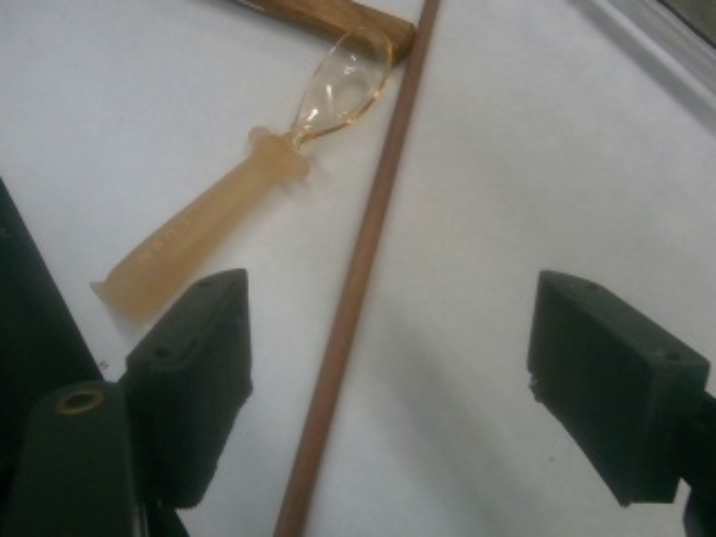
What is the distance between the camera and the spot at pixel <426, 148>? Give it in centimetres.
17.4 centimetres
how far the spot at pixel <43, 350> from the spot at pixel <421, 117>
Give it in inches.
6.8 inches
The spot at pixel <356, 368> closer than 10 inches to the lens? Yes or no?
yes
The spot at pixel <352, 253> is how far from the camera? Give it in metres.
0.165 metres
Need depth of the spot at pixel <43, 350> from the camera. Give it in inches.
7.4 inches
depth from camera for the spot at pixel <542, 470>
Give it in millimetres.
146 millimetres
